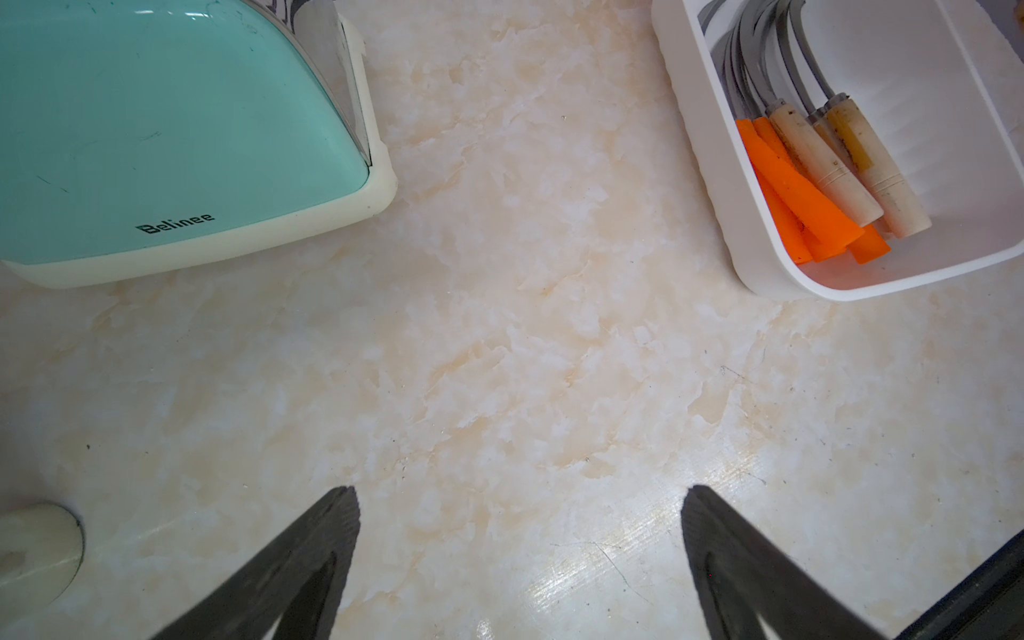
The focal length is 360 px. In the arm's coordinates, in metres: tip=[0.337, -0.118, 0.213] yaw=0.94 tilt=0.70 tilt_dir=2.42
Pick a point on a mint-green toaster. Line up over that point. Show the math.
Mint-green toaster: at (166, 137)
Going straight down, the gripper lands at: (498, 433)
Offset right in the image ≈ -0.173 m
Offset up in the image ≈ 0.147 m
Image right, in the arm's axes = (cos(yaw), sin(yaw)) = (cos(0.94), sin(0.94)) = (0.590, 0.808)
Image up, in the arm's axes = (-sin(yaw), cos(yaw)) = (-0.808, 0.590)
Move = offset right × image right + offset up × image up = -0.173 × (0.590, 0.808) + 0.147 × (-0.808, 0.590) = (-0.221, -0.053) m
Target = tip + move = (0.337, -0.118) + (-0.221, -0.053) = (0.116, -0.171) m
Length of the move = √((-0.221)² + (-0.053)²) = 0.227 m
Lined up to begin with (within 0.02 m)? 0.227 ≥ 0.02, so no
